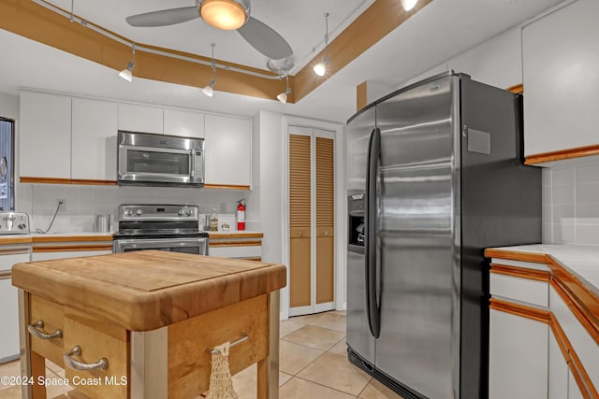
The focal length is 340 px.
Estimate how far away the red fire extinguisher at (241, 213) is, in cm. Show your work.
Opposite edges: (241, 199), (240, 231)
True span ≈ 36.2 cm
Span in the image = √((241 - 240)² + (231 - 199)²) = 32 px
Distance = focal length · true span / span in the image = 340 · 36.2 / 32 = 384.6 cm
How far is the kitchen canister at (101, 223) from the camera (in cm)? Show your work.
Opposite edges: (102, 214), (102, 232)
True span ≈ 18.2 cm
Span in the image = 232 - 214 = 18 px
Distance = focal length · true span / span in the image = 340 · 18.2 / 18 = 343.8 cm
